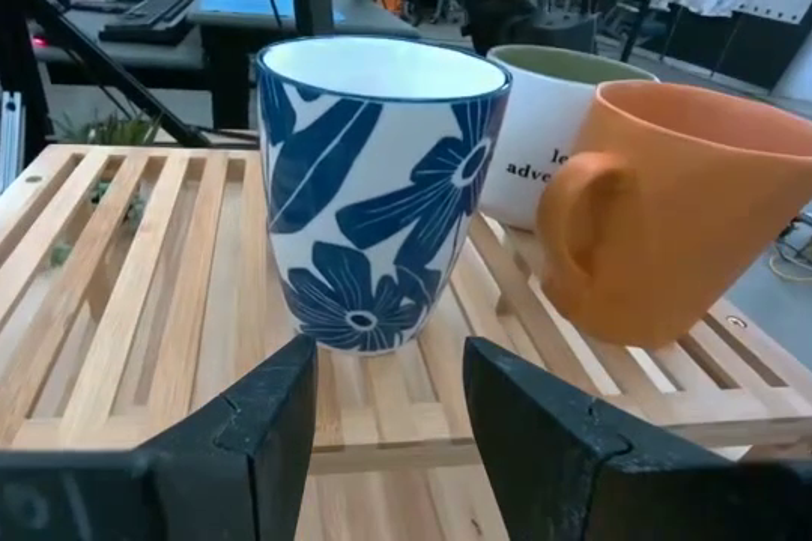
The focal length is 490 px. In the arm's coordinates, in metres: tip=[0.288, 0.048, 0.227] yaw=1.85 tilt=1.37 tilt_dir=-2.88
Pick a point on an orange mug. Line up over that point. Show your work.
Orange mug: pixel (686, 211)
Going straight down, the gripper lands at: (359, 535)
Offset right in the picture ≈ 0.116 m
Offset up in the picture ≈ 0.079 m
Picture right, in the arm's axes = (cos(yaw), sin(yaw)) = (cos(1.85), sin(1.85)) = (-0.276, 0.961)
Picture up, in the arm's axes = (-sin(yaw), cos(yaw)) = (-0.961, -0.276)
Move = offset right · picture right + offset up · picture up = 0.116 · (-0.276, 0.961) + 0.079 · (-0.961, -0.276) = (-0.108, 0.090) m
Goal = tip + move = (0.288, 0.048) + (-0.108, 0.090) = (0.180, 0.138) m
Length of the move = √((-0.108)² + 0.090²) = 0.141 m
Lined up to begin with (within 0.02 m)? 0.141 ≥ 0.02, so no
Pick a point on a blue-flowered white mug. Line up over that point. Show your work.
Blue-flowered white mug: pixel (376, 196)
Going straight down, the gripper lands at: (359, 535)
Offset right in the picture ≈ -0.001 m
Offset up in the picture ≈ 0.052 m
Picture right, in the arm's axes = (cos(yaw), sin(yaw)) = (cos(1.85), sin(1.85)) = (-0.276, 0.961)
Picture up, in the arm's axes = (-sin(yaw), cos(yaw)) = (-0.961, -0.276)
Move = offset right · picture right + offset up · picture up = -0.001 · (-0.276, 0.961) + 0.052 · (-0.961, -0.276) = (-0.050, -0.015) m
Goal = tip + move = (0.288, 0.048) + (-0.050, -0.015) = (0.238, 0.033) m
Length of the move = √((-0.050)² + (-0.015)²) = 0.052 m
Lined up to begin with (within 0.02 m)? 0.052 ≥ 0.02, so no
